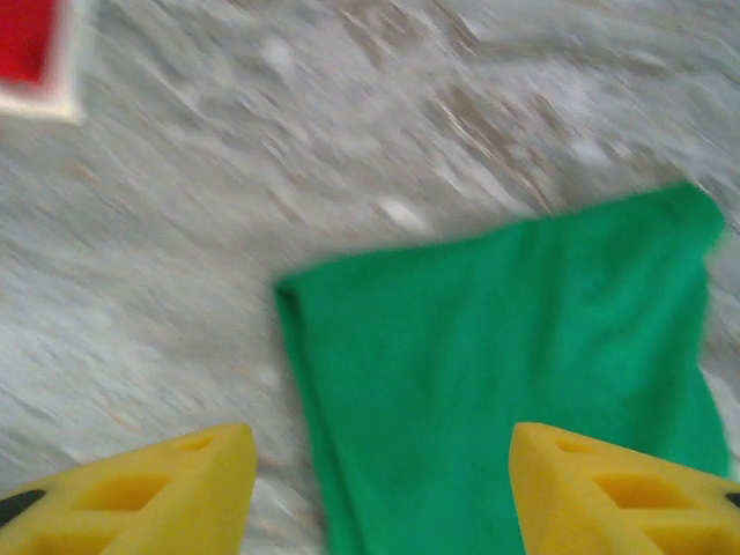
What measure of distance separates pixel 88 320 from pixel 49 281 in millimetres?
23

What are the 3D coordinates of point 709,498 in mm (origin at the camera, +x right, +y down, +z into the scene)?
(45, 30, 61)

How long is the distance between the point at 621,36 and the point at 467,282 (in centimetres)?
25.7

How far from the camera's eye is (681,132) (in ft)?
1.163

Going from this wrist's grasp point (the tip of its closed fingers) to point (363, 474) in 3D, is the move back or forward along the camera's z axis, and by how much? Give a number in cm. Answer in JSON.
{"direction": "forward", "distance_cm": 11.8}

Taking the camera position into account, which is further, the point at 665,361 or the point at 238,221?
the point at 665,361

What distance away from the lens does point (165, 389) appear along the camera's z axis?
0.201 metres

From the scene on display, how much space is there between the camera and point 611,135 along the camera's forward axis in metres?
0.326

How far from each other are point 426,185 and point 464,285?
0.208 feet

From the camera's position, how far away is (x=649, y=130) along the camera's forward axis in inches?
13.43

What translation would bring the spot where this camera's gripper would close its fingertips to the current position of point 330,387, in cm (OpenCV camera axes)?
(-2.3, 1.6, 11.9)

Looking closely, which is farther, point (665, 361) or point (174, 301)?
point (665, 361)

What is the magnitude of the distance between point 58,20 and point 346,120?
13.6cm

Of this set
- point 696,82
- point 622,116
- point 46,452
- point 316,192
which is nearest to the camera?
point 46,452

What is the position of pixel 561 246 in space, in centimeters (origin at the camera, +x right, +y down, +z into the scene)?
(11.2, -1.9, 27.3)

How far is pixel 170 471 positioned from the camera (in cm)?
7.0

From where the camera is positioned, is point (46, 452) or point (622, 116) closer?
point (46, 452)

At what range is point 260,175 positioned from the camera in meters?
0.232

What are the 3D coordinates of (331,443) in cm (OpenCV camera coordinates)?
(-2.1, 7.7, 21.2)

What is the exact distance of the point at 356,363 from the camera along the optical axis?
0.216 metres

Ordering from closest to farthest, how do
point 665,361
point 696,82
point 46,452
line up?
point 46,452
point 665,361
point 696,82

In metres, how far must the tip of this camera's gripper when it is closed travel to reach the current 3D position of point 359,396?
0.124

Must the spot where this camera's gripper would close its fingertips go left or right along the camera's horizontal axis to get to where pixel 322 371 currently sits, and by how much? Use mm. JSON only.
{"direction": "left", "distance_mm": 26}

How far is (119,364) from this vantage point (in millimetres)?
196

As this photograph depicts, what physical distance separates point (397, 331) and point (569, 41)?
25.9 centimetres

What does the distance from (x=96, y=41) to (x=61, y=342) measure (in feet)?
0.467

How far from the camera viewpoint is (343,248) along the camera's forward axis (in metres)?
0.240
